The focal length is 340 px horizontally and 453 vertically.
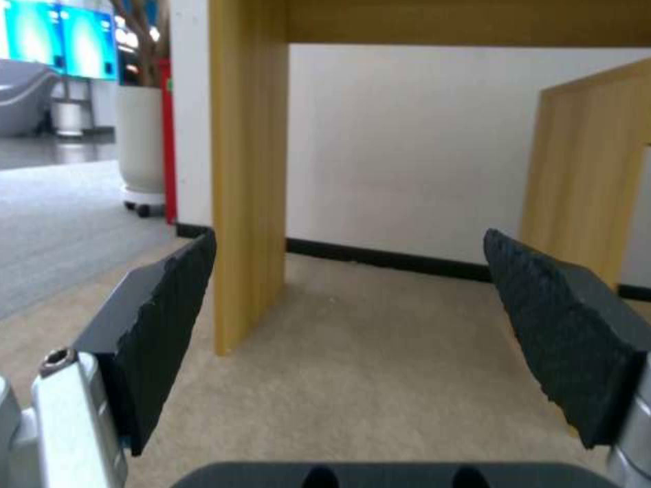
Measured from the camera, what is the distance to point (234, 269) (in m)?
0.755

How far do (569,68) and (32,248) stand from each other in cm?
194.6

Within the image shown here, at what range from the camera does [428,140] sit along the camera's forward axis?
3.899 feet

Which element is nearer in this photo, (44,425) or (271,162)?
(44,425)

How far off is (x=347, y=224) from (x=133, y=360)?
1.225m

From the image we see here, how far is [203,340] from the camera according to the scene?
79.5 centimetres

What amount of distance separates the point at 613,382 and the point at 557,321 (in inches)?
0.66

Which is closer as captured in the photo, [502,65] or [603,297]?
[603,297]

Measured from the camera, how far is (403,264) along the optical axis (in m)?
1.254

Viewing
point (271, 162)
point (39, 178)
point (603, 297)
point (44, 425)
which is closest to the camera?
point (44, 425)

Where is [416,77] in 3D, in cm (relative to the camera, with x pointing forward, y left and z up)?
(116.9, -31.7, 43.5)

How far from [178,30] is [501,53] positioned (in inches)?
47.52

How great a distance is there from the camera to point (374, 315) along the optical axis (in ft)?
3.102

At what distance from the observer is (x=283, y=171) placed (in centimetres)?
101.5

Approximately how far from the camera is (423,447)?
1.816 ft

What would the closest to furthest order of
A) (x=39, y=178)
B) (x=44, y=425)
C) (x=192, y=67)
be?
1. (x=44, y=425)
2. (x=192, y=67)
3. (x=39, y=178)

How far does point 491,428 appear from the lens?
596 mm

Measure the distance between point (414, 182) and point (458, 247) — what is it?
238 millimetres

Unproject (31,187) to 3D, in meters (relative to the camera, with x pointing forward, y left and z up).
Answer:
(2.266, 1.999, 0.286)

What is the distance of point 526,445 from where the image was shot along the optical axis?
56.4 cm

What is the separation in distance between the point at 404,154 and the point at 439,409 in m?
0.754

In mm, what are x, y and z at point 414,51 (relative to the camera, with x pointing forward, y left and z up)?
(1159, -305, 499)

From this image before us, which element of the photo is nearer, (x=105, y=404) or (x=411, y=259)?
(x=105, y=404)
